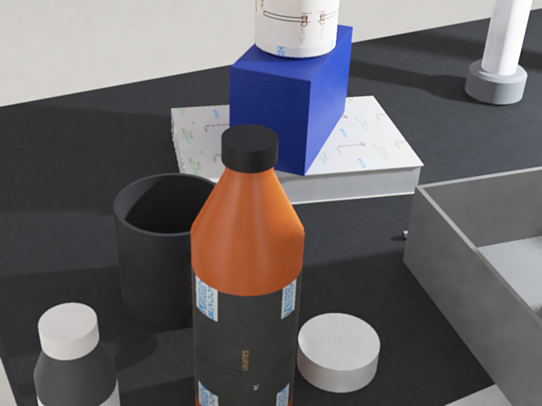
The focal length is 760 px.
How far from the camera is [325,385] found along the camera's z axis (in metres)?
0.51

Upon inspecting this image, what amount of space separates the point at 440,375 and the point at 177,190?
0.24m

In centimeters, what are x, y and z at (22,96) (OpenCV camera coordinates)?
(-82.7, -35.6, 251.8)

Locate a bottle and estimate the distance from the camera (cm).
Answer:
[74, 360], 39.5 cm

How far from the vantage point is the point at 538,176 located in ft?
2.07

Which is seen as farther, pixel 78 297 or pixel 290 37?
pixel 290 37

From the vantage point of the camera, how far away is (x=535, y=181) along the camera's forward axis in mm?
632

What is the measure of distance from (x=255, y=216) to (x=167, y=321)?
0.19 metres

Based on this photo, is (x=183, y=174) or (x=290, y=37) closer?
(x=183, y=174)

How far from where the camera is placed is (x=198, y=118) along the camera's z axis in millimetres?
776

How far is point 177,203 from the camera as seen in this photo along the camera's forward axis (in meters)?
0.59

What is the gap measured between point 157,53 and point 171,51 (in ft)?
0.19

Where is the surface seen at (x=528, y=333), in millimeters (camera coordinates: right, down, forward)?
(163, 83, 480)

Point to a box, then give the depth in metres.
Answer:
(293,99), 0.650 metres

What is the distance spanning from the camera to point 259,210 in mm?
398

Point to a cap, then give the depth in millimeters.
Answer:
(337,352), 516 millimeters

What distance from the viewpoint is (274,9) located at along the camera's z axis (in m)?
0.65

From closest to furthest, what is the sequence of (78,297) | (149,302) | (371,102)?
(149,302)
(78,297)
(371,102)

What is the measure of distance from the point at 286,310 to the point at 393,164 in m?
0.32

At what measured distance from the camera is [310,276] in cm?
61.8
